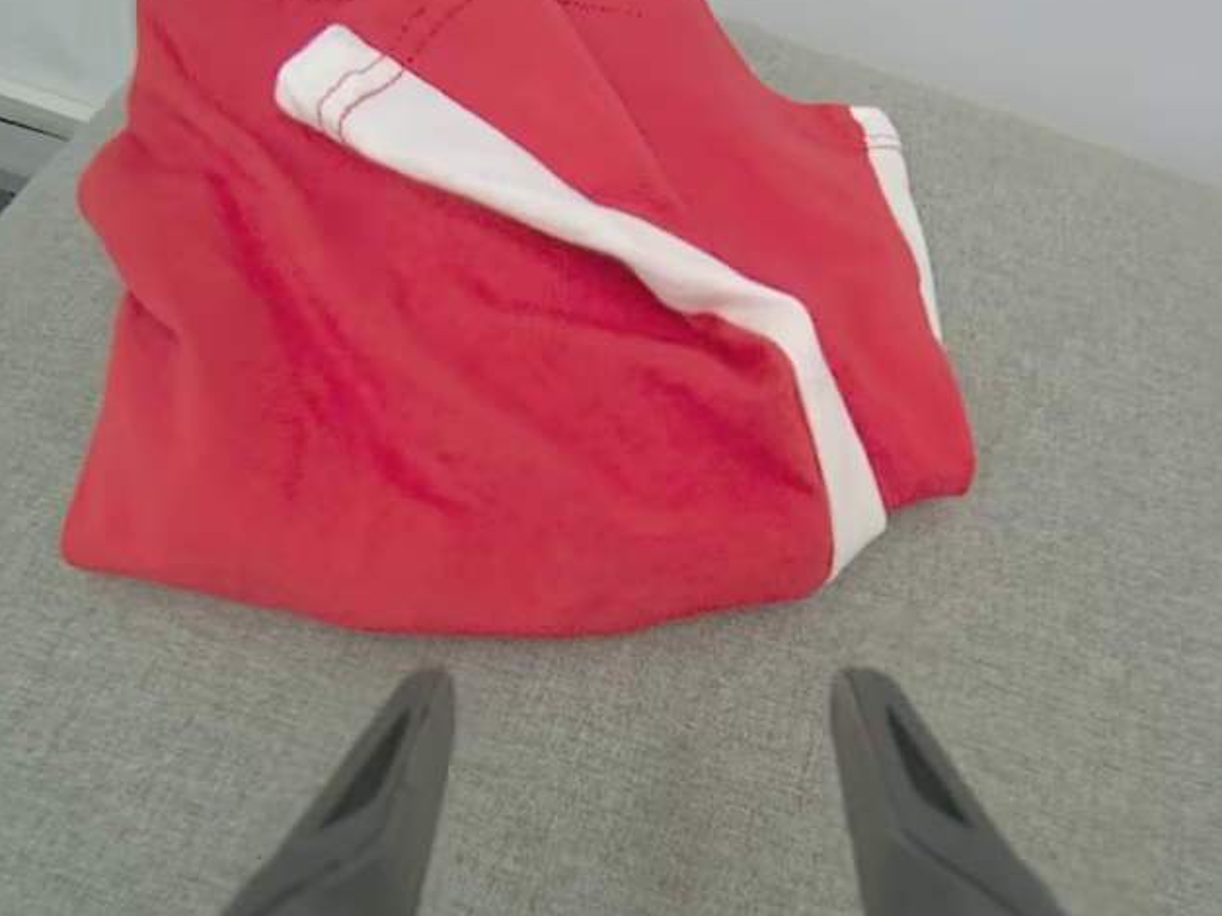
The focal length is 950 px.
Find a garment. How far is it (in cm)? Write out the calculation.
Pixel: (499, 314)
Endpoints: (112, 261), (933, 302)
Apparent size = √((933 − 112)² + (302 − 261)²) = 822 px
Physical size ≈ 16.2 cm
Depth = focal length × physical size ÷ apparent size = 950 × 16.2 ÷ 822 = 18.7 cm
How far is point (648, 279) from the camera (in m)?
0.170
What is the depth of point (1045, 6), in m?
0.391
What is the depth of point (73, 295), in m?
0.218
